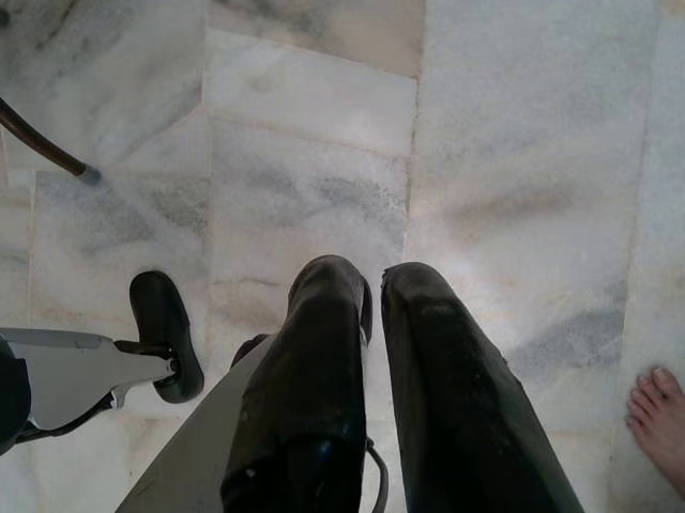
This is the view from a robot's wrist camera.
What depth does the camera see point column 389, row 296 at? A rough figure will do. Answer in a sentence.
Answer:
Along the camera's viewing axis, point column 389, row 296 is 3 in out.
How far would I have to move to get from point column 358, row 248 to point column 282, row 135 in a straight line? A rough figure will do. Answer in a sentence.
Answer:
A string stretched from point column 358, row 248 to point column 282, row 135 would measure 8 in.
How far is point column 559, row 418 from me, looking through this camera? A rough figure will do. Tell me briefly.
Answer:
Point column 559, row 418 sits 25 in from the camera.
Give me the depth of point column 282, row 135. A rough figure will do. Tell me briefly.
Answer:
Point column 282, row 135 sits 25 in from the camera.
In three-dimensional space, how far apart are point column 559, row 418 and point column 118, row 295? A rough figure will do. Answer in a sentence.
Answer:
Point column 559, row 418 and point column 118, row 295 are 27 in apart.
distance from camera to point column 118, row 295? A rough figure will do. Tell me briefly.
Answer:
The scene depth at point column 118, row 295 is 25 in.
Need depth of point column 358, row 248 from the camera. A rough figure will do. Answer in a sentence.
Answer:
Point column 358, row 248 appears at a camera distance of 25 in.
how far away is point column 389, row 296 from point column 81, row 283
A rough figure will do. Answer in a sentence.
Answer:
Measured in 3D, the distance from point column 81, row 283 to point column 389, row 296 is 27 in.
